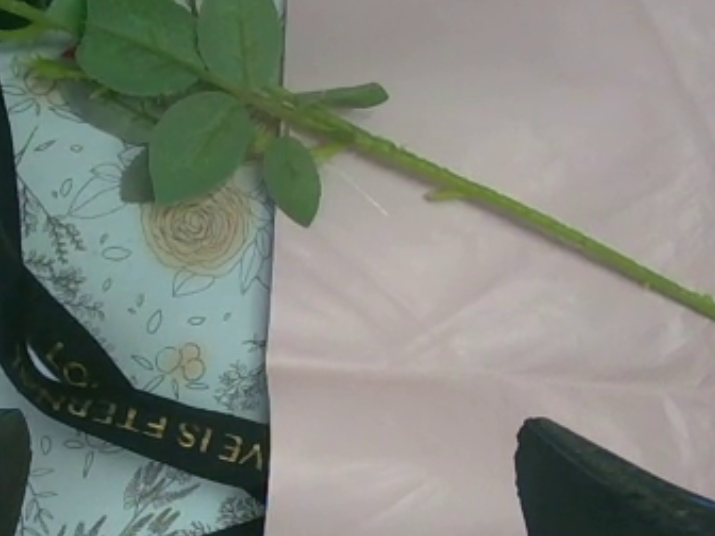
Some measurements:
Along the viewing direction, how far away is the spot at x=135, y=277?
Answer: 0.292 meters
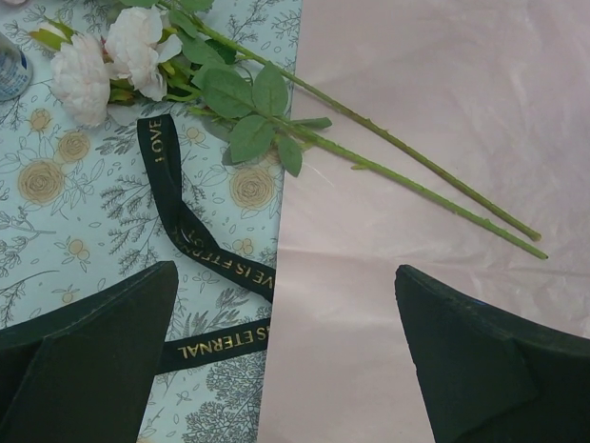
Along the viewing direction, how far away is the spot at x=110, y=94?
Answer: 0.305 meters
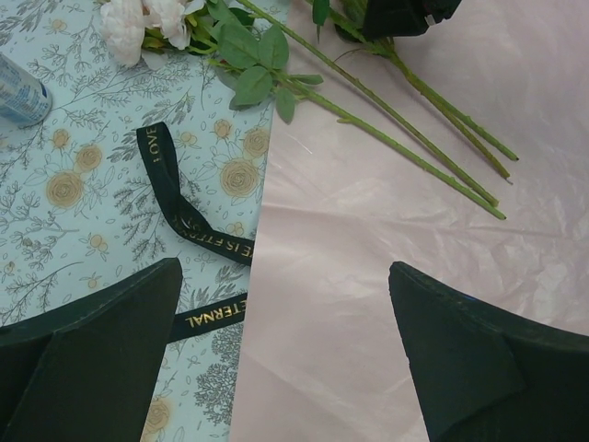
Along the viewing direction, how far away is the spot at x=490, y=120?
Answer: 0.363 meters
